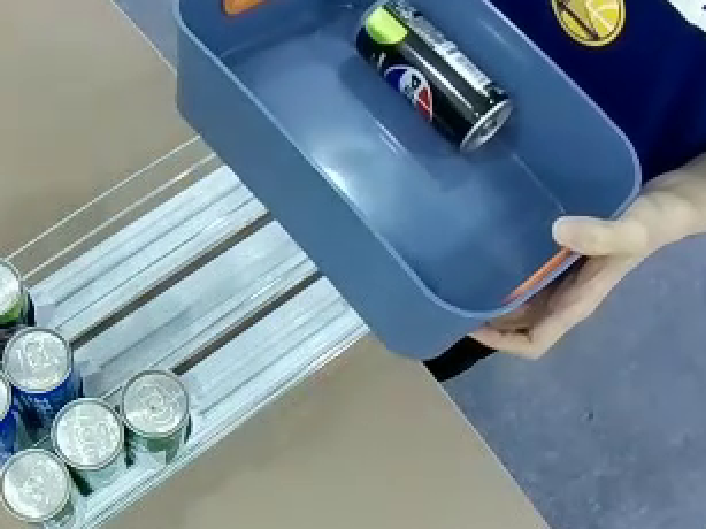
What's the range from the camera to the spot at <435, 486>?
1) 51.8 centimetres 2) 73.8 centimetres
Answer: 2
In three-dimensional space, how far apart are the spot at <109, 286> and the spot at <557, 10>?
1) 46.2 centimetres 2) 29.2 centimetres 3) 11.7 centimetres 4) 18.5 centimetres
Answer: 1
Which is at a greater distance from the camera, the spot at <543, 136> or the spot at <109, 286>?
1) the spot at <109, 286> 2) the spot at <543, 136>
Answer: 1
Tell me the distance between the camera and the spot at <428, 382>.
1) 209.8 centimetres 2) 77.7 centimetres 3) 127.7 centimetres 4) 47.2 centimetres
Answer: 2
